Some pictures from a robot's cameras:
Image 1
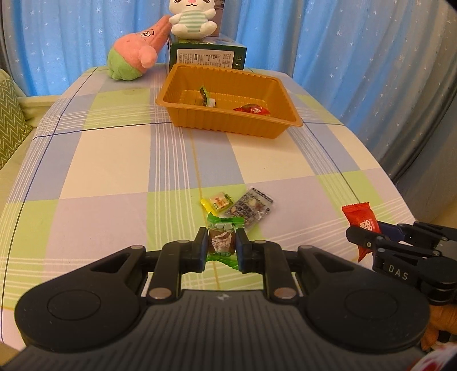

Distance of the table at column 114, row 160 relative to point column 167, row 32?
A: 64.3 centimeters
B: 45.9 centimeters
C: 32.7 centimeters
B
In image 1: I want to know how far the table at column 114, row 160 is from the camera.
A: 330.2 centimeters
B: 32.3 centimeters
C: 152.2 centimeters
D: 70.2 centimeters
B
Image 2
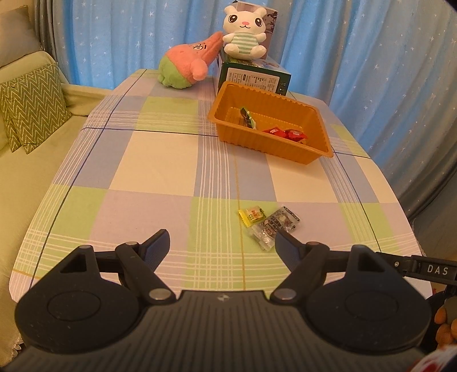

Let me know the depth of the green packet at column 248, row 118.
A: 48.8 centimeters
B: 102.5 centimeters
A
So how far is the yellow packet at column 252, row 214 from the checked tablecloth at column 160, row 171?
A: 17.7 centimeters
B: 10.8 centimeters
A
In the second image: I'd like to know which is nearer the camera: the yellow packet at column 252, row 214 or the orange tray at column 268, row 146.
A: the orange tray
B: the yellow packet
B
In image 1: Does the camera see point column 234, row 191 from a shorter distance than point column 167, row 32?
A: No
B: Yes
B
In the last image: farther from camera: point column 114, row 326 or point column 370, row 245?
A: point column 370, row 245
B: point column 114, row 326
A
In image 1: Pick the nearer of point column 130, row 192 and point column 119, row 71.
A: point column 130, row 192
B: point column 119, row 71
A
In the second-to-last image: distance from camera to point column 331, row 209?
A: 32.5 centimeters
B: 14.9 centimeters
A
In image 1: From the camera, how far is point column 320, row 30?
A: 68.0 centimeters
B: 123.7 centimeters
A
